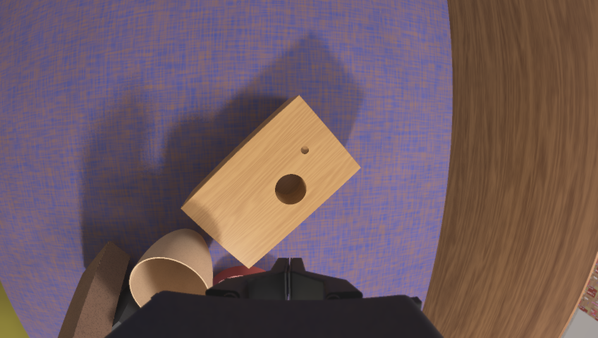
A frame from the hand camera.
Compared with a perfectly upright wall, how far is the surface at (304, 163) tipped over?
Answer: 90°
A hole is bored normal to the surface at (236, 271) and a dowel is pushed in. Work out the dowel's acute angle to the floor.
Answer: 0°
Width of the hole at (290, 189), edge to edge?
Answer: 0.03 metres
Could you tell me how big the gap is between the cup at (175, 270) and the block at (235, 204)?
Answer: 0.02 metres
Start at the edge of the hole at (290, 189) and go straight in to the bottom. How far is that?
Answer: 0.04 metres
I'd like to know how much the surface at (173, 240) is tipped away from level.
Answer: 84°
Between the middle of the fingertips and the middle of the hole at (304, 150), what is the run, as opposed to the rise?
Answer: 0.06 metres
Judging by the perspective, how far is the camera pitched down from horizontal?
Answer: 75°
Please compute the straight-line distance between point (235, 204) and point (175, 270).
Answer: 0.14 metres
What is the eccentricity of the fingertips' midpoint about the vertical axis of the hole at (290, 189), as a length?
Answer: 0.02 metres
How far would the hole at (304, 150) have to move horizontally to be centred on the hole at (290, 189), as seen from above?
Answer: 0.04 metres
